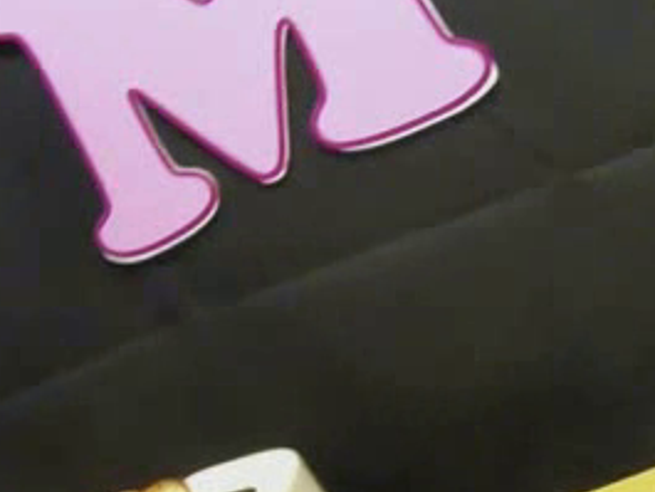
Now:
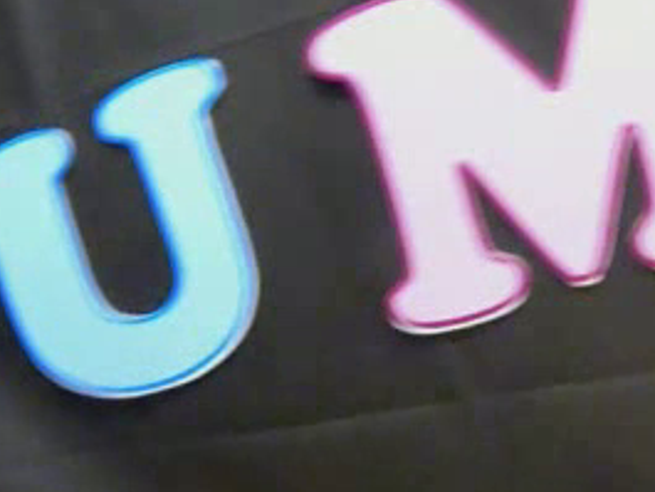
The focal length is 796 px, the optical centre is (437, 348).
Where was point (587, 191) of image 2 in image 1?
[257, 91]
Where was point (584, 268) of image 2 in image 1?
[270, 165]
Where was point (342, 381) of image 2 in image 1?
[69, 326]
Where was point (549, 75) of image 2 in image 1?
out of view
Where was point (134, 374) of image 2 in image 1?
out of view
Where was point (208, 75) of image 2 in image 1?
out of view
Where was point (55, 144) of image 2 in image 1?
out of view
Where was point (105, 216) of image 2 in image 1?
out of view
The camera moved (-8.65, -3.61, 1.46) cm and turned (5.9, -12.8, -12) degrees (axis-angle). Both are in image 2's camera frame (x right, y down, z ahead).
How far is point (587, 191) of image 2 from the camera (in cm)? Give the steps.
In image 1: (257, 91)
Lens distortion: too large to triangulate
Depth by eye ~ 59.6 cm
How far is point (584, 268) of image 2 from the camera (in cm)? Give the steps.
In image 1: (270, 165)
Lens distortion: too large to triangulate
Depth by eye ~ 61.1 cm
